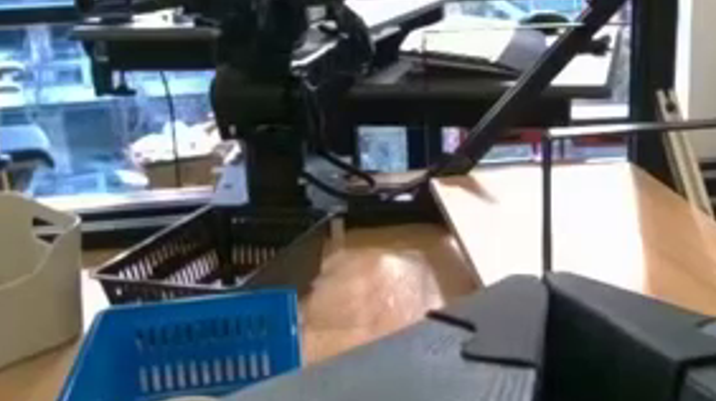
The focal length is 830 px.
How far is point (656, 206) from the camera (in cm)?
73.1
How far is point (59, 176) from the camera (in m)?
3.386
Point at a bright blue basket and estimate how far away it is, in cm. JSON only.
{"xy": [191, 348], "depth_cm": 51.9}
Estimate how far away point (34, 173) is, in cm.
343.3
